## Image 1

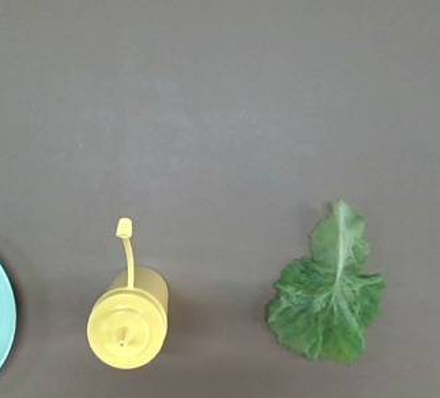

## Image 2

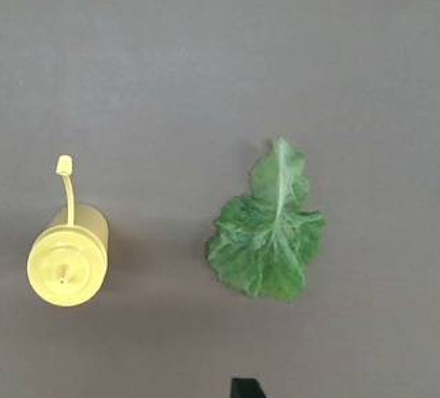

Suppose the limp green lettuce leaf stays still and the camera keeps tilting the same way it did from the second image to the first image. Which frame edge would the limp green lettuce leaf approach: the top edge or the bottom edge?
the bottom edge
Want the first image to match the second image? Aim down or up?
down
